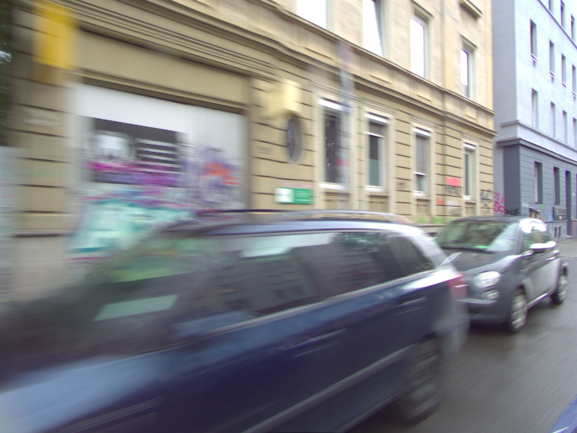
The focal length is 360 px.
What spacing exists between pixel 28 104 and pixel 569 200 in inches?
1003

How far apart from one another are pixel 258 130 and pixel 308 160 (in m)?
1.33

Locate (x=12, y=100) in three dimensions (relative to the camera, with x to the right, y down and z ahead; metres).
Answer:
(-3.65, -1.48, 4.91)

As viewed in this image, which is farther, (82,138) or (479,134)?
(479,134)

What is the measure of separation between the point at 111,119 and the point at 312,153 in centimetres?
380

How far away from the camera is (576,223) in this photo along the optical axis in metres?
20.4

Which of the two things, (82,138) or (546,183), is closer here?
(82,138)

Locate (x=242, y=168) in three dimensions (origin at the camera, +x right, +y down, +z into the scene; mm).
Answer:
(-852, -866, 6770)

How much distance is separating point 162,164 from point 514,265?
5.33 metres

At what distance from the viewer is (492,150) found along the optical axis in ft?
43.9

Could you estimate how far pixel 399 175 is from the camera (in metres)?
9.61

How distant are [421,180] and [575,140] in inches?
665

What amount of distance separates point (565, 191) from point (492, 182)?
649 centimetres

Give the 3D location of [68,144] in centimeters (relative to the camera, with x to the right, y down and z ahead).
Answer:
(-293, -93, 492)

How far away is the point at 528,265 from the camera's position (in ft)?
15.6

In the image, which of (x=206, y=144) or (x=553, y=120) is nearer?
(x=206, y=144)

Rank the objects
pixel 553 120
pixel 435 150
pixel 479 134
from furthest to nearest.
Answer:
pixel 553 120 → pixel 479 134 → pixel 435 150

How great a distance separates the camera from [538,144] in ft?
53.3

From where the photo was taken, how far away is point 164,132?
587 centimetres

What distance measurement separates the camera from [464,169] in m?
11.9

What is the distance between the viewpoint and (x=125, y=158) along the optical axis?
18.1ft

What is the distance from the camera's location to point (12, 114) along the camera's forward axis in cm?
491

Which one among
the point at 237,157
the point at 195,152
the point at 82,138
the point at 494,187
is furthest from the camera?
the point at 494,187
